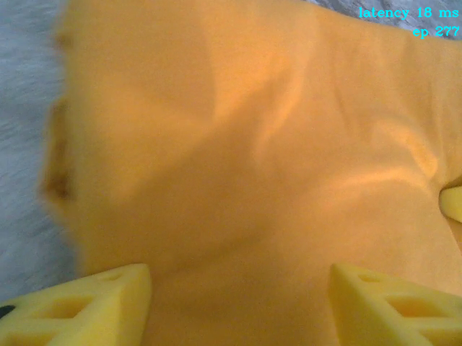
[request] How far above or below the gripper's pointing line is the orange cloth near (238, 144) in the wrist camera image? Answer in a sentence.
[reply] Offset is 1.1 inches up.
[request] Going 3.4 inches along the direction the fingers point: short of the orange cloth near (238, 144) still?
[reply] No.
